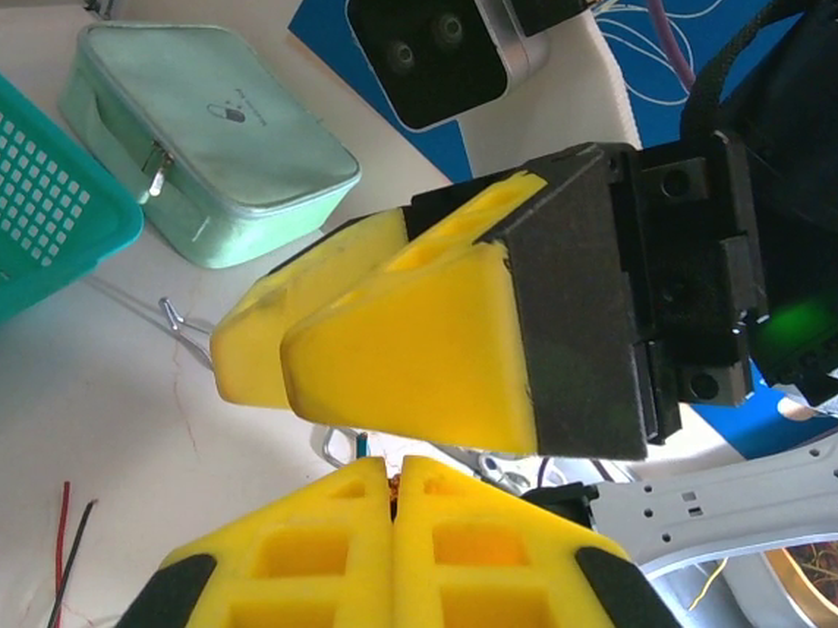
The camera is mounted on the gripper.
Seen from the camera, would moving rightward make the gripper's sideways miss of the circle @ (705, 387) worse?
no
Suppose the right side of the image were blacked out. Would the circle @ (705, 387) be hidden?
yes
